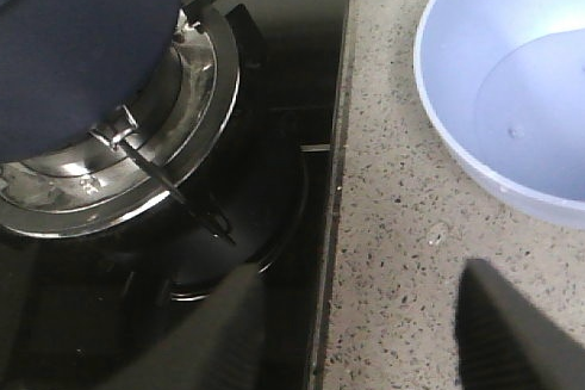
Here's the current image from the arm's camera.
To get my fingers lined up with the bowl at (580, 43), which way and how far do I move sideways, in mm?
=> 113 mm right.
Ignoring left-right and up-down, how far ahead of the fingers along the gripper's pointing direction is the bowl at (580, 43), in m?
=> 0.203 m.
